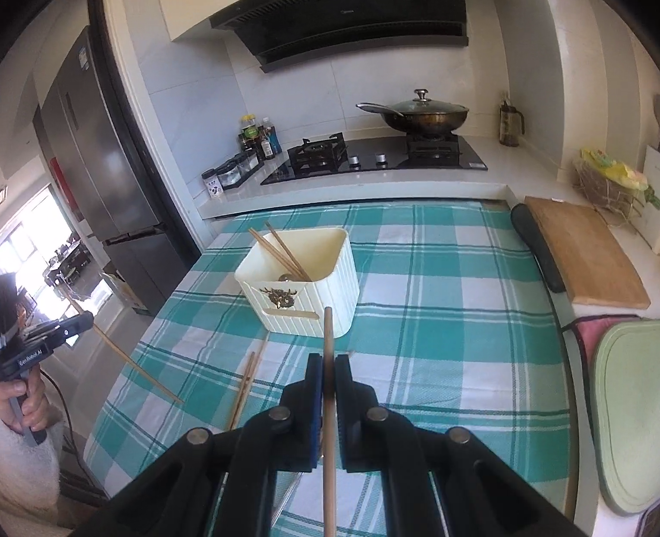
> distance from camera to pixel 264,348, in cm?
Around 42.7 cm.
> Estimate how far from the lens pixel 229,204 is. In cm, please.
Its depth is about 87.0 cm.
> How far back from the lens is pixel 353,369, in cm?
Roughly 36.5 cm.
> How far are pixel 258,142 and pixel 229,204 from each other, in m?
Straight line: 0.469 m.
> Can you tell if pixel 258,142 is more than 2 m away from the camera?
No
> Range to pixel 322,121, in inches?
Roughly 44.8 in from the viewpoint.
